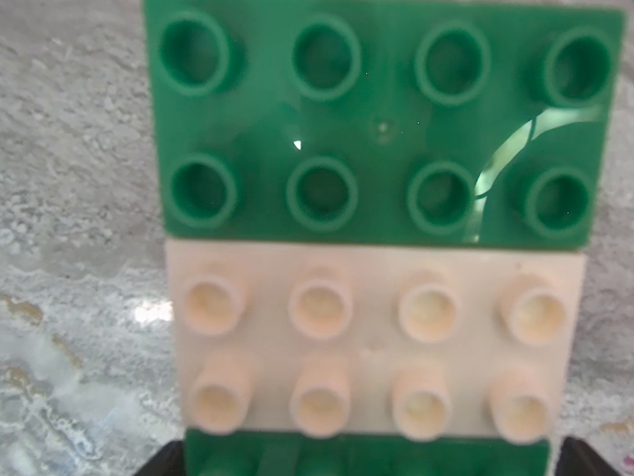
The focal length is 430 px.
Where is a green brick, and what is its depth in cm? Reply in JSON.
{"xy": [325, 137], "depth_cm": 5.9}
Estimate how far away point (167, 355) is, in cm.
11.3
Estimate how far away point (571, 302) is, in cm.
6.6
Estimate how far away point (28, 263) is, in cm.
10.6
